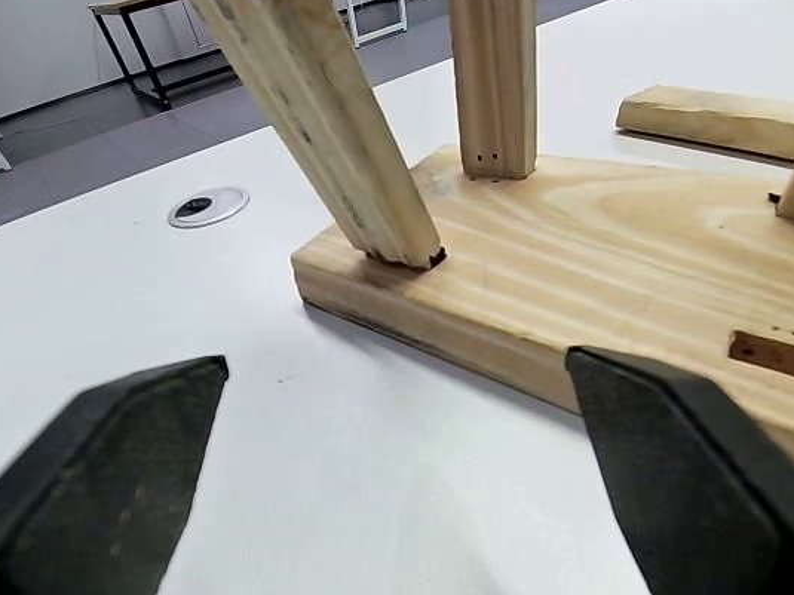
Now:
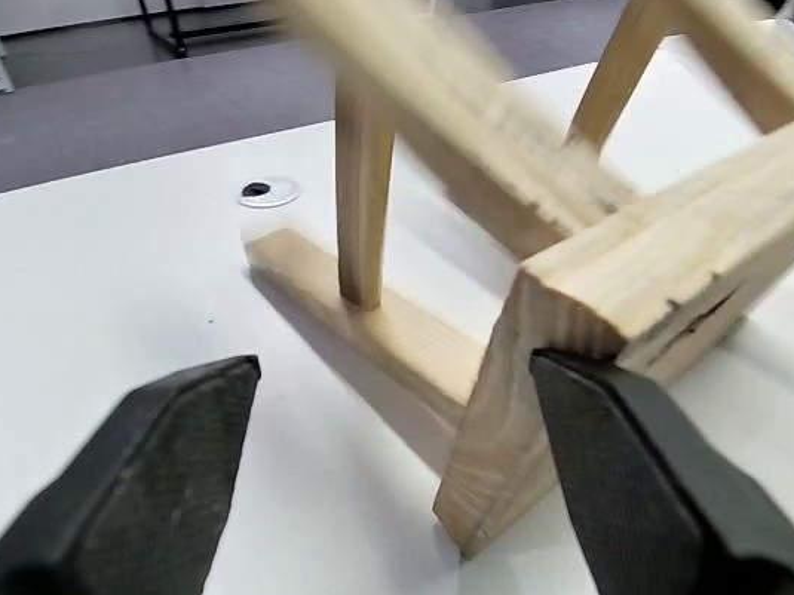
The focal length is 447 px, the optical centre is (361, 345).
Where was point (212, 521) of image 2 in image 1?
on the gripper
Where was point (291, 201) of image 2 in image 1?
[238, 211]
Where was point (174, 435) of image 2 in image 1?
on the gripper
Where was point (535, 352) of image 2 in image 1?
on the gripper
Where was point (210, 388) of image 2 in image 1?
on the gripper
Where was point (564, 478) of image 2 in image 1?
on the gripper
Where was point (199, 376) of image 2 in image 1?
on the gripper
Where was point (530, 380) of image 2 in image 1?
on the gripper
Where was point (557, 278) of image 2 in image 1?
moved
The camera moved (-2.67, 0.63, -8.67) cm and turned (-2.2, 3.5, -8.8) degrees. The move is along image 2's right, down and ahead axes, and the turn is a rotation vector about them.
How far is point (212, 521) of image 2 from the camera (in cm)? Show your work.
Same point in image 1: it moves with the camera, so can't triangulate
Estimated depth ≈ 7.8 cm
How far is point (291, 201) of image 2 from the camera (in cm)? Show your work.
Same point in image 1: (238, 211)
Lens distortion: small
With the camera's turn undone = (238, 211) rotated by (2.2, -3.5, 8.8) degrees = (231, 170)
Shift in x = 231 - 291 = -60 px
Pixels from centre = 231 - 361 = -130 px
Depth = (focal length · move right - pixels from centre · move ahead) / shift = (447 · (-2.67) - (-130) · (-8.67)) / (-60) = (-1193.49 - 1127.1) / (-60) = -2320.59 / (-60) = 38.7 cm
